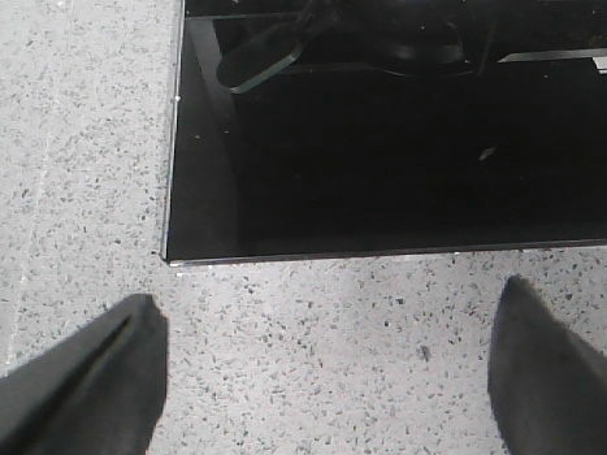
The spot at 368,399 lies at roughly 10.0 inches from the camera.
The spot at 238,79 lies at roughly 12.6 inches from the camera.
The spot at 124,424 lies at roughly 3.8 inches from the camera.
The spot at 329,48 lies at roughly 12.8 inches from the camera.
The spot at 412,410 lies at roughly 9.9 inches from the camera.
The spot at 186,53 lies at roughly 13.0 inches from the camera.
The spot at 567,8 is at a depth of 12.8 inches.
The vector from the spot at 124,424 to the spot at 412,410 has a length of 6.9 inches.
